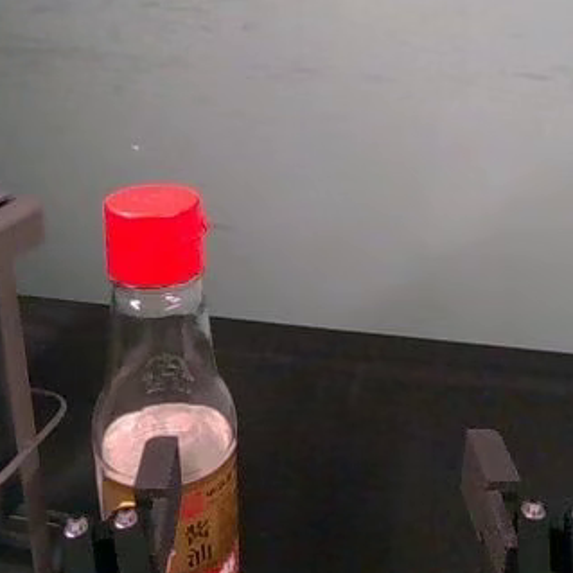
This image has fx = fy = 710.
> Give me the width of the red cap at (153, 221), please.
Probably around 0.028 meters.
